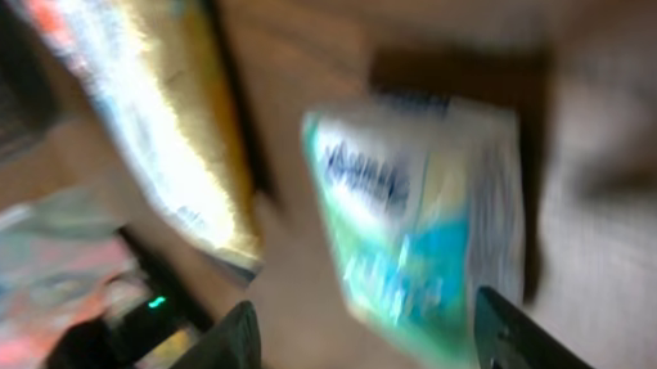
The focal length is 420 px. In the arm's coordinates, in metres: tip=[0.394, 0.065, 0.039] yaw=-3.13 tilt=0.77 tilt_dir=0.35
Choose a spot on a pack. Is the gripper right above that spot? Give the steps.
Pack: at (417, 235)
Where the gripper would land: (399, 284)
Error right in the picture ≈ 0.000 m
Error up in the picture ≈ 0.014 m
Picture right, in the arm's axes = (cos(yaw), sin(yaw)) = (cos(-3.13), sin(-3.13)) = (-1.000, -0.012)
Picture up, in the arm's axes = (-sin(yaw), cos(yaw)) = (0.012, -1.000)
Move = error right * picture right + error up * picture up = 0.000 * (-1.000, -0.012) + 0.014 * (0.012, -1.000) = (0.000, -0.014) m
Goal = tip + move = (0.394, 0.065) + (0.000, -0.014) = (0.394, 0.051) m
Length of the move = sqrt(0.000^2 + (-0.014)^2) = 0.014 m
Lined up (within 0.02 m)? 0.014 < 0.02, so yes
